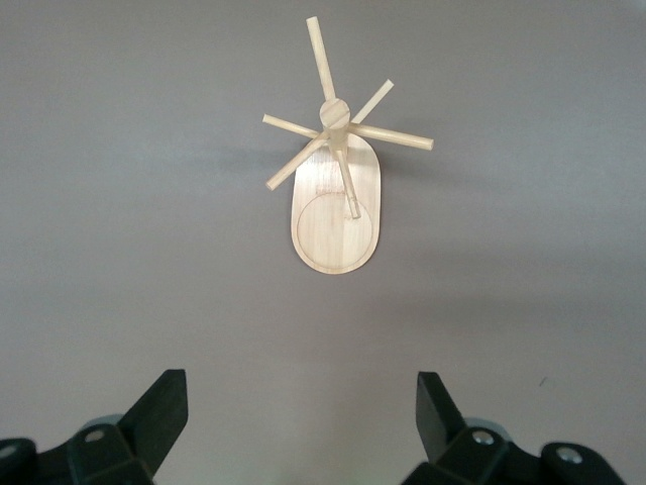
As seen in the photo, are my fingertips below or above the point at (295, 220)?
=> The fingertips appear below the point at (295, 220) in the photo.
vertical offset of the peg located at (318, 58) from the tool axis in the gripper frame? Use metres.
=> It's 0.212m up.
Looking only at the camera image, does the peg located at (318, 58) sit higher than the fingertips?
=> Yes.
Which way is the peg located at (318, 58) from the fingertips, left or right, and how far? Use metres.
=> Something like 0.003m right.
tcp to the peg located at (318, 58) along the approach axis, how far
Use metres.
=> Roughly 0.199m.
